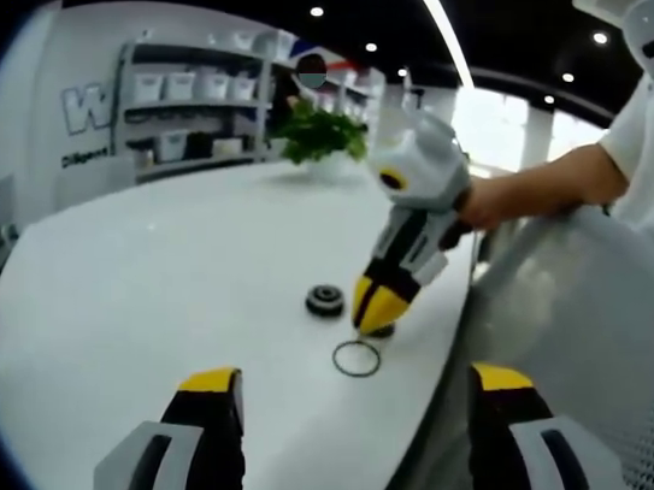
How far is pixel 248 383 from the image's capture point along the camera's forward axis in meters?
0.189

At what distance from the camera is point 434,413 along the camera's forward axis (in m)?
0.176

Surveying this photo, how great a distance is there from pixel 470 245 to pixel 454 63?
4.898 m

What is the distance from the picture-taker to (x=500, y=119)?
3751 mm

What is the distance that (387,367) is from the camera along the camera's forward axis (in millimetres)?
214

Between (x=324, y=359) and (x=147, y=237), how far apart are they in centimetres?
43.1

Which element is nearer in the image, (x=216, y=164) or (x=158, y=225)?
(x=158, y=225)

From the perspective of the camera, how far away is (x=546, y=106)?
3.051 metres

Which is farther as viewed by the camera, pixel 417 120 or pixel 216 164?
pixel 216 164

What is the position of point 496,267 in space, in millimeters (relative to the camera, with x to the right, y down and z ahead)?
(250, 33, 319)

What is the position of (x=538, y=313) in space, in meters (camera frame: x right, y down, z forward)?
(0.205, 0.066, 0.181)

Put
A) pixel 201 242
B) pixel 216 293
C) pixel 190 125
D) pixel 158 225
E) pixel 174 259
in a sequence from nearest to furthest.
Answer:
pixel 216 293
pixel 174 259
pixel 201 242
pixel 158 225
pixel 190 125

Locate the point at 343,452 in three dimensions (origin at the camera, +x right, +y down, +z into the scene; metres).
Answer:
(0.008, 0.146, 0.138)

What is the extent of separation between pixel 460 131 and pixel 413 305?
528.7 centimetres

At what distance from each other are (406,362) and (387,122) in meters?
5.459

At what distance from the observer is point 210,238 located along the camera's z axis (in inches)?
17.37

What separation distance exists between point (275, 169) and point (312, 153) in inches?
13.66

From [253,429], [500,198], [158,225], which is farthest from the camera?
[158,225]

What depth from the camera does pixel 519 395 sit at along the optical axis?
63mm

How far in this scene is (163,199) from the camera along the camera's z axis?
673 millimetres

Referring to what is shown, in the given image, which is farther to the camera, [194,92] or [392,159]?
[194,92]

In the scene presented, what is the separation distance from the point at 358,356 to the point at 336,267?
16.9 cm

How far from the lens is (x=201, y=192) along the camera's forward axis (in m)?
0.753
